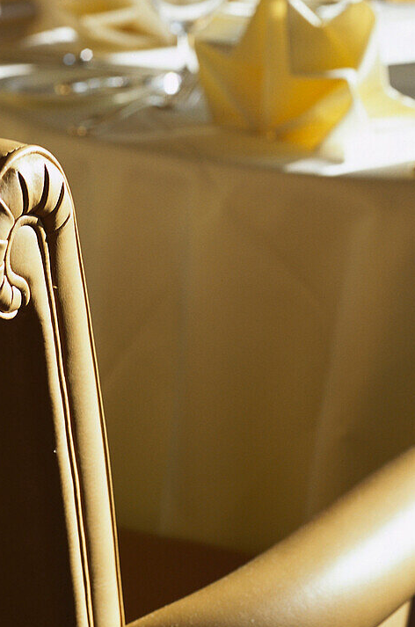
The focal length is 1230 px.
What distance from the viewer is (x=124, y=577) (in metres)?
1.10

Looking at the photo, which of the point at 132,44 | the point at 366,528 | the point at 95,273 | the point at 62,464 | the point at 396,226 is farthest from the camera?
the point at 132,44

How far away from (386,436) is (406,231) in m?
0.20

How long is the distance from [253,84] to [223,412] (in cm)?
34

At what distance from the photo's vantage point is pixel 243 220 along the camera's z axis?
117cm

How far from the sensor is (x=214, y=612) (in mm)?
771

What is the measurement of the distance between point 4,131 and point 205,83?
26 centimetres

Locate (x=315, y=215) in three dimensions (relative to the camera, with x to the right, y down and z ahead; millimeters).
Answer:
(101, -91, 1140)

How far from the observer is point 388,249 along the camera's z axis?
111 cm

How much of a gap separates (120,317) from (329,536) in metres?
0.51

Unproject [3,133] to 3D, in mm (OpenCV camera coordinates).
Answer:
(-232, -205, 1397)

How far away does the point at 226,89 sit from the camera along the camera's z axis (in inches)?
49.8

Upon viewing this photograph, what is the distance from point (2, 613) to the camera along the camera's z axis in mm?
768

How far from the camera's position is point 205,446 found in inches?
50.0

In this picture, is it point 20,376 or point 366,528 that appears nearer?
point 20,376

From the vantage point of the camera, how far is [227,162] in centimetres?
117

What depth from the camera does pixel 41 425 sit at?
0.70m

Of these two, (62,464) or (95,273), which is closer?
(62,464)

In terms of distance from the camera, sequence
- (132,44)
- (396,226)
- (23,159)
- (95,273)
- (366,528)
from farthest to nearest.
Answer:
(132,44), (95,273), (396,226), (366,528), (23,159)

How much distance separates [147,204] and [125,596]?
15.5 inches

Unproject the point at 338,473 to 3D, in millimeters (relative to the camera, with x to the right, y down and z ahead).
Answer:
(126, 154, 1184)

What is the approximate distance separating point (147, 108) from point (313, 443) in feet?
1.42

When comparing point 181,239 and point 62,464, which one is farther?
point 181,239
